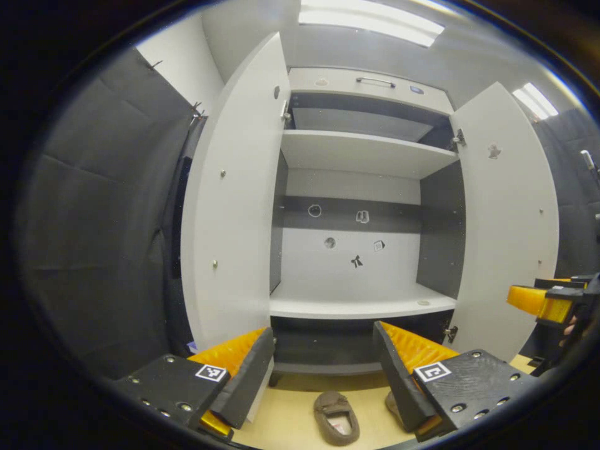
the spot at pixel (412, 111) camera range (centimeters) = 48.3
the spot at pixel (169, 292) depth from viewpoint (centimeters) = 92.3
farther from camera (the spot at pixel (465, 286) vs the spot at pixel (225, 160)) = spot at pixel (465, 286)
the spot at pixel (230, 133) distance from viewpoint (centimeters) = 19.1
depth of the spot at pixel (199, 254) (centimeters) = 15.8
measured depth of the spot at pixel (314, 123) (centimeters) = 67.0
